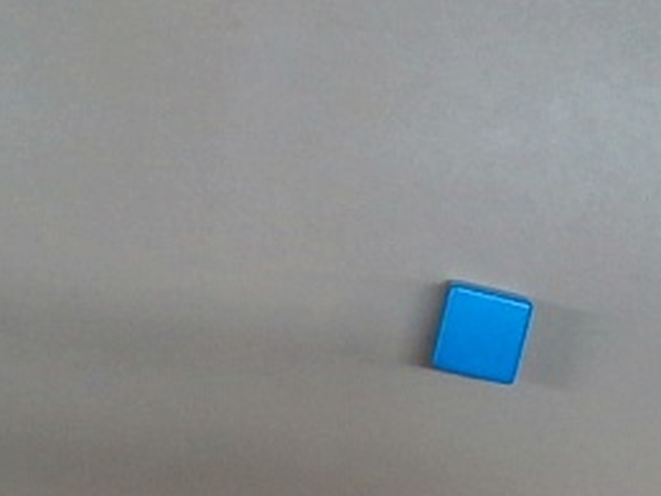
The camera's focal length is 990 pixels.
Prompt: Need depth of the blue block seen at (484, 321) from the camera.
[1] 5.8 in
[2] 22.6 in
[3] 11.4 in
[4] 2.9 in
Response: 2

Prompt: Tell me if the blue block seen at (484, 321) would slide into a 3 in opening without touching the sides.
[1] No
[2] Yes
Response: 2

